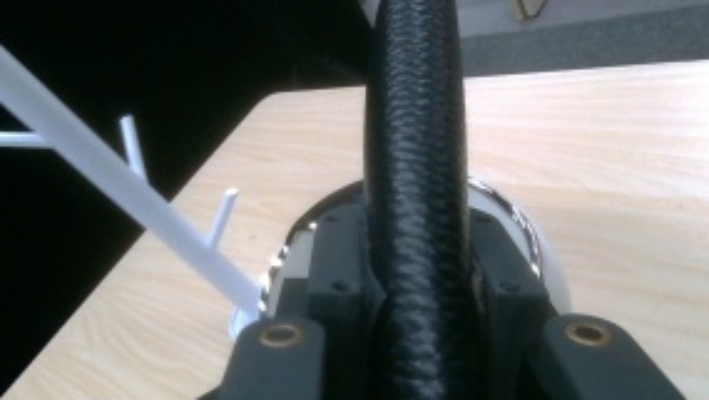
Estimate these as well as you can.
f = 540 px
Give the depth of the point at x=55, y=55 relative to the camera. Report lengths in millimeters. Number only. 886
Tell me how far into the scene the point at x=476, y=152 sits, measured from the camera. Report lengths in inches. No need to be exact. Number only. 16
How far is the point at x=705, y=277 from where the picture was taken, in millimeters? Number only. 265
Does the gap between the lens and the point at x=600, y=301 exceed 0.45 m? no
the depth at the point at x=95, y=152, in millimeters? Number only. 290
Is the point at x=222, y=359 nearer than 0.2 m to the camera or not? no
